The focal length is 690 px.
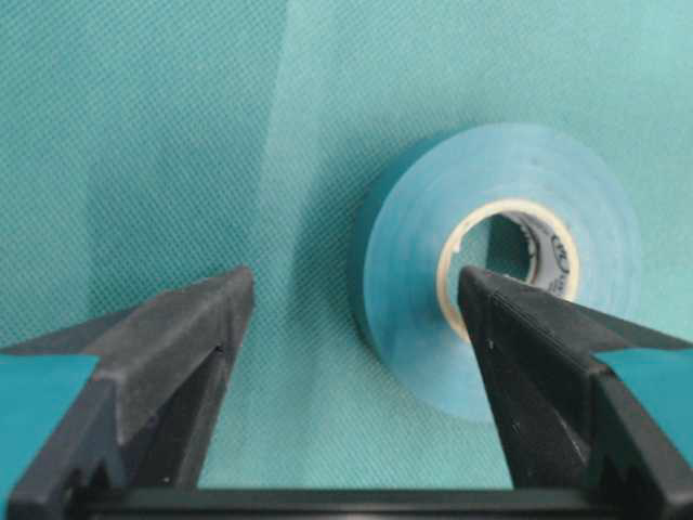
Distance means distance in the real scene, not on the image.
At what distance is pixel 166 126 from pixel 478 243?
0.278 feet

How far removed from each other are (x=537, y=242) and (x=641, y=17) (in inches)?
2.69

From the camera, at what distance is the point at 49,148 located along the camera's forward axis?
0.512ft

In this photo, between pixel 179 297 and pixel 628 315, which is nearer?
pixel 179 297

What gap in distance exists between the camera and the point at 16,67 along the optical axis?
15.2cm

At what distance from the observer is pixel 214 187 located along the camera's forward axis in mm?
166

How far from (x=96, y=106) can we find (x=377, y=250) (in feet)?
0.236

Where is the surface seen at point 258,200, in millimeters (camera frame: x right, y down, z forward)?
(-19, -13, 168)

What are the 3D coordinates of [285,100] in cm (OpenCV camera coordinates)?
(-1.2, -3.8, 16.7)

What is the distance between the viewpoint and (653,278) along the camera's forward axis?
0.196m

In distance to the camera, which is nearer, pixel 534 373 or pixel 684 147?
pixel 534 373

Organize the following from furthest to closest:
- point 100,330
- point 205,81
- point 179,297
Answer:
1. point 205,81
2. point 179,297
3. point 100,330

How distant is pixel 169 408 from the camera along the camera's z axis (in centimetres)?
13.4

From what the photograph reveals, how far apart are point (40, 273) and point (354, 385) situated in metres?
0.082

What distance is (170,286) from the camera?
6.55 inches

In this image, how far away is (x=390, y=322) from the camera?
16.0 centimetres

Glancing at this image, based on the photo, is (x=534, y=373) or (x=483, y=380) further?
(x=483, y=380)

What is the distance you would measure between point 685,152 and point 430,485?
0.118 meters

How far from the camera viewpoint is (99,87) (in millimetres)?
157

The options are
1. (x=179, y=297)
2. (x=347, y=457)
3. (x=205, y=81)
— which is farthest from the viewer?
(x=347, y=457)

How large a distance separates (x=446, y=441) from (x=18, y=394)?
0.126 meters

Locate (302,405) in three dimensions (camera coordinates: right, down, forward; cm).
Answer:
(-0.8, 3.9, 17.8)

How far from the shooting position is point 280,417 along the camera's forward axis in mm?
177
